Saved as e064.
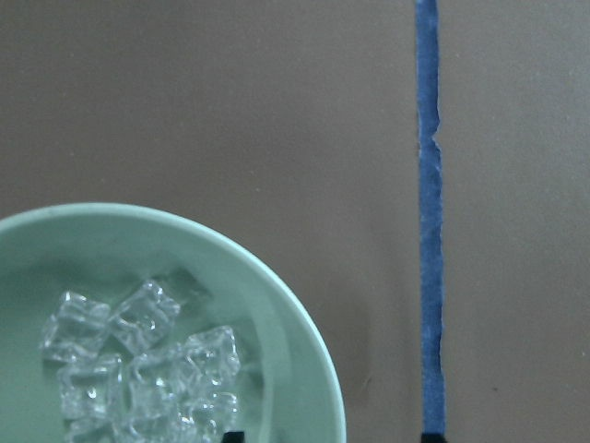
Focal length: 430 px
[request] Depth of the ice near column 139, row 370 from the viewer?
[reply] 6.4in
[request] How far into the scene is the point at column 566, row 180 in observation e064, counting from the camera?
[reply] 7.2in
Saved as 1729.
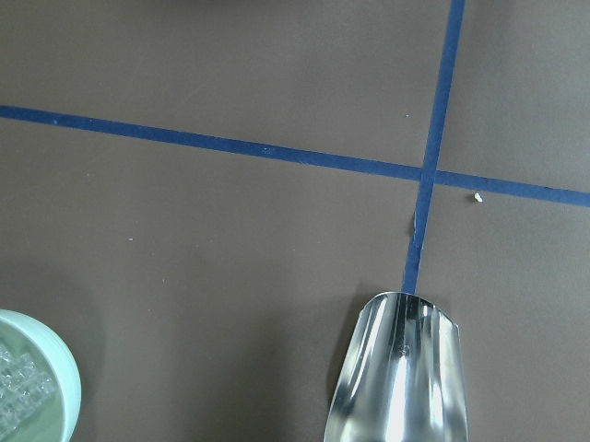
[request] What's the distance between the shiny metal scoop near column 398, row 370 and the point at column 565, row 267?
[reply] 5.7in
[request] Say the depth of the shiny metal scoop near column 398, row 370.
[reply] 11.7in
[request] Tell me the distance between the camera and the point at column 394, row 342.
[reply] 11.9in
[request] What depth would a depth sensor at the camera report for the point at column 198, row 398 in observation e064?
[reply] 6.6in
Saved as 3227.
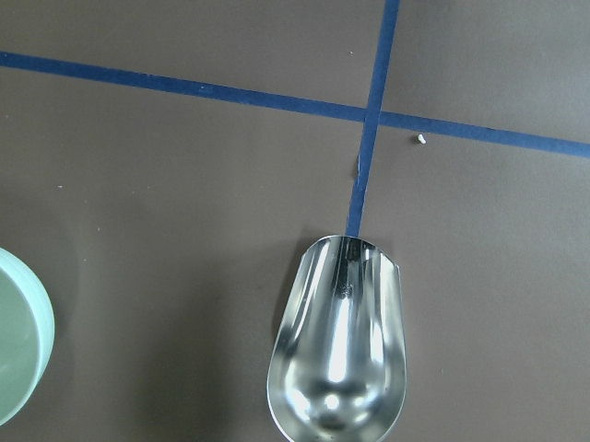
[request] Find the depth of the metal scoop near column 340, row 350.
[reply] 11.9in
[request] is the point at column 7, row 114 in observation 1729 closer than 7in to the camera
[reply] nope
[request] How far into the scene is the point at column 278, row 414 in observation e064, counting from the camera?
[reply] 6.5in
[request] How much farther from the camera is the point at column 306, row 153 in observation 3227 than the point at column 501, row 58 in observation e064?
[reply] 5.1in
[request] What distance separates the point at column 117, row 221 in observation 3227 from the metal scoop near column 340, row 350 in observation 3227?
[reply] 7.3in
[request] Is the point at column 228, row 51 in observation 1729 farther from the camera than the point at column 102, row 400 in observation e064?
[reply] yep
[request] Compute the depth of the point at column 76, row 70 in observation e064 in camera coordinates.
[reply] 6.5in
